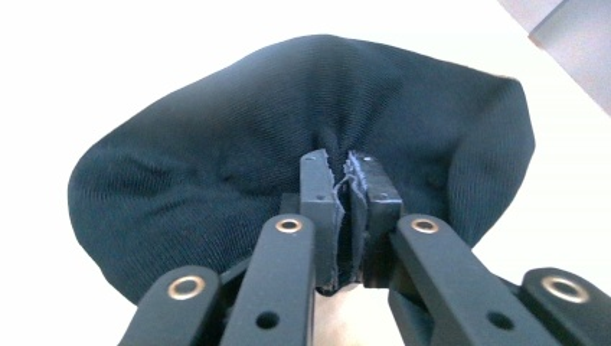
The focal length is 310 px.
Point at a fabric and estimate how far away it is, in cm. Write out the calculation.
Location: (180, 180)
Edges: (68, 194), (527, 118)
Apparent size = sqrt((527 - 68)^2 + (194 - 118)^2) = 465 px
Real size: about 14.9 cm
Depth = focal length * real size / apparent size = 310 * 14.9 / 465 = 9.9 cm
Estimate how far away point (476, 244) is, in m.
0.100
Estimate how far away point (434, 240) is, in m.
0.066
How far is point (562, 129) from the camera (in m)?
0.128
